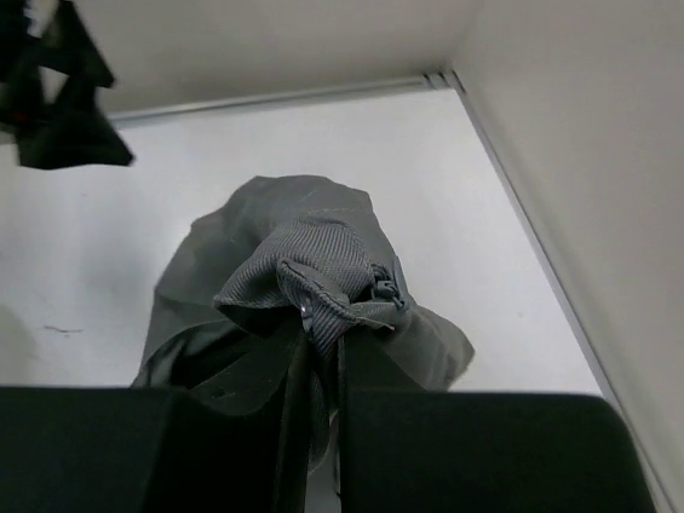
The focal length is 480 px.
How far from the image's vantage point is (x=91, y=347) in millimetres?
538

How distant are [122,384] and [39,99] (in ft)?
1.084

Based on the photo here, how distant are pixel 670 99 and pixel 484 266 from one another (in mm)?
298

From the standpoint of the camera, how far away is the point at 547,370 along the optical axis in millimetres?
633

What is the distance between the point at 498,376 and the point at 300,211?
539 millimetres

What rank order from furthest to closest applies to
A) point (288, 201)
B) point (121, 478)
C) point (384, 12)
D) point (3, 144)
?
point (384, 12)
point (3, 144)
point (288, 201)
point (121, 478)

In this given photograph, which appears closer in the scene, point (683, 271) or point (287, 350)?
point (287, 350)

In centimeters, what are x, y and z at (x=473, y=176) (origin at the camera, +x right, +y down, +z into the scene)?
(20.7, -12.6, 73.9)

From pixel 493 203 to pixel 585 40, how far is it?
0.252 metres

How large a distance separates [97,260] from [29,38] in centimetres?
33.5

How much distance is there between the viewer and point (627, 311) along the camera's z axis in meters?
0.608

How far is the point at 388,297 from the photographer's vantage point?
0.129 m

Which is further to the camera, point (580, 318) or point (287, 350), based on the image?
point (580, 318)

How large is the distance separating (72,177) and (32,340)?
21.2 centimetres

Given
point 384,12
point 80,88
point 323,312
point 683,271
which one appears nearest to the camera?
point 323,312

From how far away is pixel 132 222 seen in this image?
0.602m

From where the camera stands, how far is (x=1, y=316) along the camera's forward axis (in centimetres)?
53.3

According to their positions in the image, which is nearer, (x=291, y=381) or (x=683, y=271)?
(x=291, y=381)

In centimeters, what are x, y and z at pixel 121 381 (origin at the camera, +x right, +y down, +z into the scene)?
(-24.4, 13.9, 53.1)

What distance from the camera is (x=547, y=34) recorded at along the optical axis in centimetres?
61.7

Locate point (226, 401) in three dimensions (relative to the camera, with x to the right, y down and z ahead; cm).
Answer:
(-1.7, 2.1, 7.0)

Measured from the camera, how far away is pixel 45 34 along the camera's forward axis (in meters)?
0.288

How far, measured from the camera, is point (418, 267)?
0.656 m
